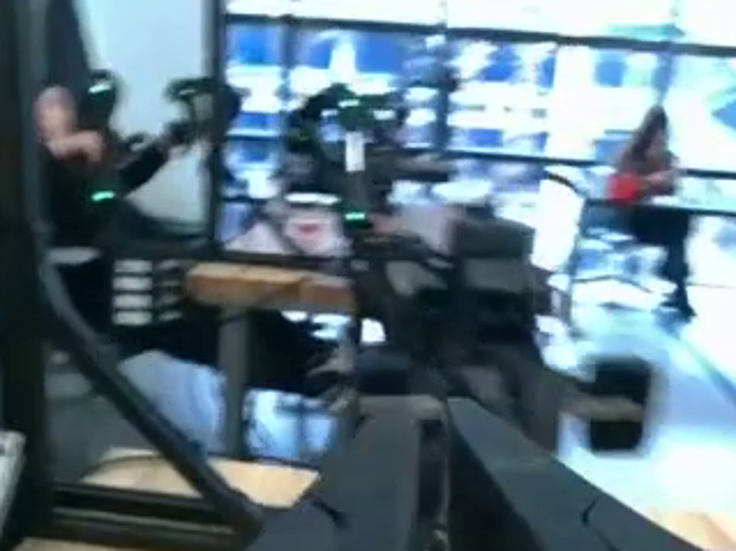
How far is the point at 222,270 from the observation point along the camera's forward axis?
5.628 ft

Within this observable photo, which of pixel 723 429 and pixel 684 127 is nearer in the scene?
pixel 723 429

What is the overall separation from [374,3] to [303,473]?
3.78 m

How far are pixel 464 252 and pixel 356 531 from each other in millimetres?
425

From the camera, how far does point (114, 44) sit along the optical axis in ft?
11.04

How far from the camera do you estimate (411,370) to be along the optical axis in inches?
17.51

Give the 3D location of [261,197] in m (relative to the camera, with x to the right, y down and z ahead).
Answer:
(-0.292, -0.214, 2.074)

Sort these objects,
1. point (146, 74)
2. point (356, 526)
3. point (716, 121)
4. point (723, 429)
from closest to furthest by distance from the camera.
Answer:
point (356, 526)
point (723, 429)
point (146, 74)
point (716, 121)

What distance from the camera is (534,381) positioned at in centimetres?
43.2

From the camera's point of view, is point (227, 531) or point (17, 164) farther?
point (227, 531)

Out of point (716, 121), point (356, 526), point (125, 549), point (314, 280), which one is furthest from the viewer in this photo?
point (716, 121)

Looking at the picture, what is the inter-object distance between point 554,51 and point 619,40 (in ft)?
1.14

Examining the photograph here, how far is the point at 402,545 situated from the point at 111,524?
0.70 metres

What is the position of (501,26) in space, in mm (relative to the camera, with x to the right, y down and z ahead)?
(734, -1362, 4151)

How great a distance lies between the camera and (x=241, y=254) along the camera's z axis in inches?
72.75

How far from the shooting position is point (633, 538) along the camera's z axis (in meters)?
0.06

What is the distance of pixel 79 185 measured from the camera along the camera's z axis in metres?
2.00

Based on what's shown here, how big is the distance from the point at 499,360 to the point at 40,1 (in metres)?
0.47

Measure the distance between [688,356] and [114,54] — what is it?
10.076 feet

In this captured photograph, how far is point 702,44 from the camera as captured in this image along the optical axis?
4.06 meters

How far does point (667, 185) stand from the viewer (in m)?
4.15

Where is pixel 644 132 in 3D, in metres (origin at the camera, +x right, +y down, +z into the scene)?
(1.522, -0.783, 4.129)

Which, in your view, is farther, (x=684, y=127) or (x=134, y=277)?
(x=684, y=127)
